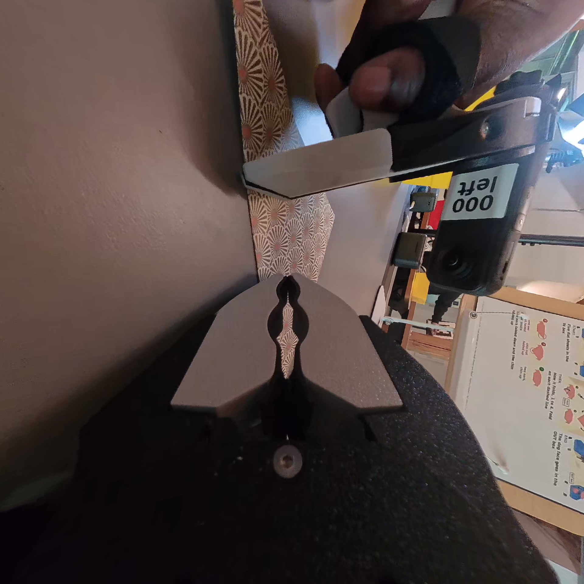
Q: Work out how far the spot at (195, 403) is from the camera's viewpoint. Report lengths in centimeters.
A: It's about 6.5 cm away.
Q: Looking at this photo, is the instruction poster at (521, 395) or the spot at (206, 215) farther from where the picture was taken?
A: The instruction poster at (521, 395), by depth.
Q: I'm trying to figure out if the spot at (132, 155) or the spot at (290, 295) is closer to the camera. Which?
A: Closer: the spot at (132, 155)
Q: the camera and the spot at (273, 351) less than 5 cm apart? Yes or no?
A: no
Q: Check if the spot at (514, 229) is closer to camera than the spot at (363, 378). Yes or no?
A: no
